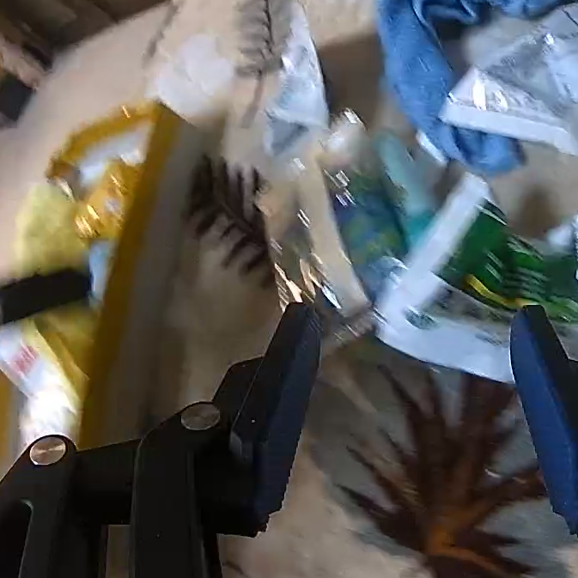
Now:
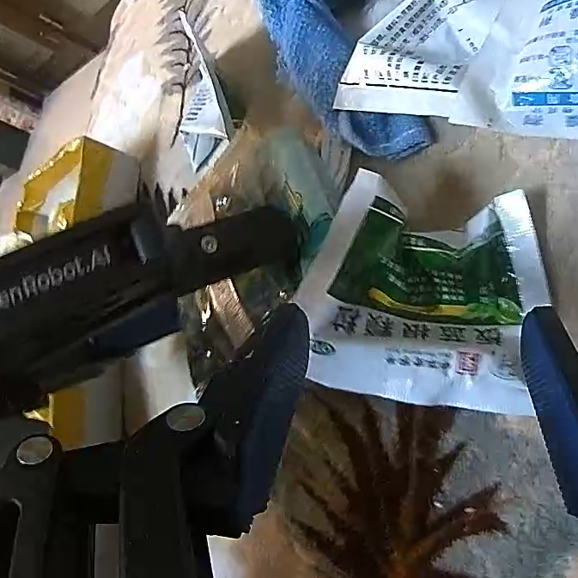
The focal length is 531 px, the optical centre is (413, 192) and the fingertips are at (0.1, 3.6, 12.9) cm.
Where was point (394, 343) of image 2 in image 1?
[484, 324]
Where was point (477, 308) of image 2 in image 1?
[547, 305]
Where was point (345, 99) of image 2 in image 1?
[454, 115]
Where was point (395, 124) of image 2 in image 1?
[489, 143]
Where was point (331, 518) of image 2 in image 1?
[381, 483]
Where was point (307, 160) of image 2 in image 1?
[406, 160]
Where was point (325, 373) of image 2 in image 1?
[420, 345]
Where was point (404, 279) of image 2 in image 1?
[500, 272]
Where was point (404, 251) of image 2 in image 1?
[505, 248]
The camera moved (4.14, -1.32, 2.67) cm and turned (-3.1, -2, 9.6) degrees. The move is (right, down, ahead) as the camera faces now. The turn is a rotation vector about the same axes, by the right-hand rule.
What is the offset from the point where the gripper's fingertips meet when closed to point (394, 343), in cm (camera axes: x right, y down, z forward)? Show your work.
Match in image 1: (484, 324)
Lens distortion: small
Corrected for the turn = (484, 324) rotated by (3.1, 2, -9.6) degrees = (521, 280)
Disparity in x = 521 - 394 = 127 px
Pixels from centre = 521 - 413 = 108 px
Depth = (focal length · move right - pixels from centre · move ahead) / disparity = (531 · 4.14 - 108 · 2.67) / 127 = (2198.34 - 288.36) / 127 = 1909.98 / 127 = 15.0 cm
Right of the camera = (x - centre x) · depth / focal length = (394 - 413) · 15.0 / 531 = -0.5 cm
Down from the camera = (y - centre y) · depth / focal length = (343 - 192) · 15.0 / 531 = 4.3 cm
Offset = (right, down, depth) - fingertips = (-0.5, 4.3, 15.0) - (0.1, 3.6, 12.9) = (-0.6, 0.7, 2.1) cm
Is that point where the fingertips would close? no
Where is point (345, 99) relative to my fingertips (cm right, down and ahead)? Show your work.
Match in image 1: (454, 115)
Lens distortion: small
Corrected for the turn = (454, 115) rotated by (3.1, 2, -9.6) degrees = (457, 78)
Disparity in x = 457 - 345 = 112 px
Pixels from centre = 457 - 413 = 44 px
Depth = (focal length · move right - pixels from centre · move ahead) / disparity = (531 · 4.14 - 44 · 2.67) / 112 = (2198.34 - 117.48) / 112 = 2080.86 / 112 = 18.6 cm
Right of the camera = (x - centre x) · depth / focal length = (345 - 413) · 18.6 / 531 = -2.4 cm
Down from the camera = (y - centre y) · depth / focal length = (99 - 192) · 18.6 / 531 = -3.3 cm
Offset = (right, down, depth) - fingertips = (-2.4, -3.3, 18.6) - (0.1, 3.6, 12.9) = (-2.5, -6.9, 5.7) cm
Is that point where the fingertips would close? no
